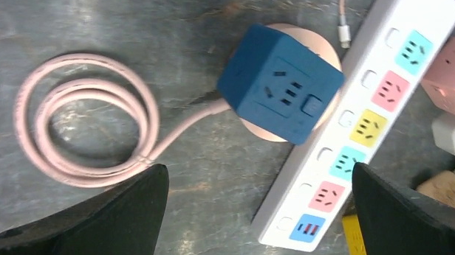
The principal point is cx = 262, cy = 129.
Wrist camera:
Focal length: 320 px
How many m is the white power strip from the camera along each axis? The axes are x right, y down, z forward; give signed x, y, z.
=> [0.099, -0.029, 0.304]
